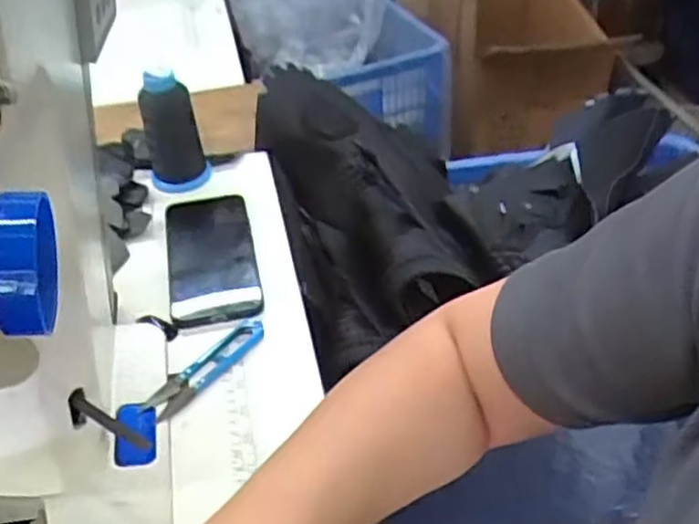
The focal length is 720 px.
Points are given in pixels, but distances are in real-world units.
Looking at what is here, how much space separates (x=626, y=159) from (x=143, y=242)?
574mm

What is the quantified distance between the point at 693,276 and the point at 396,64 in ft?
6.07

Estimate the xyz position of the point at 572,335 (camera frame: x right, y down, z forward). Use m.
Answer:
(0.108, 0.035, 0.347)

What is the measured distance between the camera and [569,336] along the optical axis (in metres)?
0.35

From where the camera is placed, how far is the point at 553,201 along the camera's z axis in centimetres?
86.7

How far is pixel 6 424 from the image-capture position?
16.44 inches

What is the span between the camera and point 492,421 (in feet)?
1.40

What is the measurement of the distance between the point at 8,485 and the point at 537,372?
333 millimetres

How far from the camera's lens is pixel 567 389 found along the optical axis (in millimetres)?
357

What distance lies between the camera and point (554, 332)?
356 mm

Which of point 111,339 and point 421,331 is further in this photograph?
point 111,339

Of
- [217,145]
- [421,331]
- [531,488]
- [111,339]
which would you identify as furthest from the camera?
[217,145]

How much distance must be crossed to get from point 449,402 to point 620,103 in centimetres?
67.7

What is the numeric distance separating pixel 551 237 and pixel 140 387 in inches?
20.41

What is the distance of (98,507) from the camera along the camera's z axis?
0.47 metres

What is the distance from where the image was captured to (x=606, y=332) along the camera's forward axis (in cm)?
33.1

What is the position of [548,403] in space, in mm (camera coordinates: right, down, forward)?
(103, 73, 372)

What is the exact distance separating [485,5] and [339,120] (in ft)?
2.98

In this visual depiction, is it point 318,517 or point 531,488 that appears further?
point 531,488

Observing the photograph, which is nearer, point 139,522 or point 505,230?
point 139,522

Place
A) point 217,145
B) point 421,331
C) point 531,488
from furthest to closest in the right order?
point 217,145 > point 531,488 > point 421,331

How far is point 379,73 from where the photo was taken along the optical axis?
202.8 cm

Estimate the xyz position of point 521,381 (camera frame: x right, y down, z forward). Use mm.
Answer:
(90, 62, 375)
